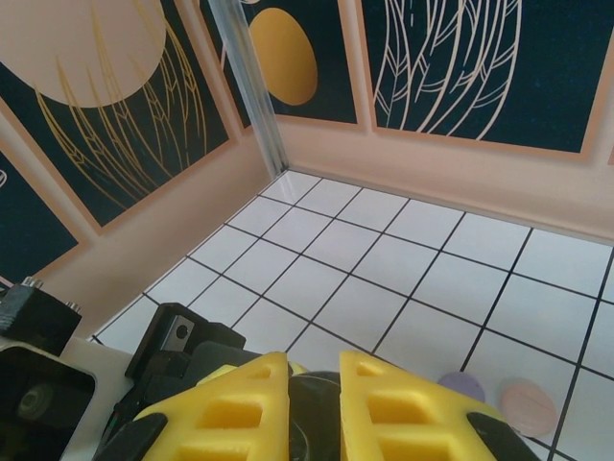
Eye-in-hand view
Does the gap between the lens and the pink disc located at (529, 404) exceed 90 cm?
no
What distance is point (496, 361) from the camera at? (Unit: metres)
0.429 m
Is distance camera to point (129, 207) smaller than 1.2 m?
yes
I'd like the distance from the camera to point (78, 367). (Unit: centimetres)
11.7 cm
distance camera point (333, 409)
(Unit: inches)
3.6 in
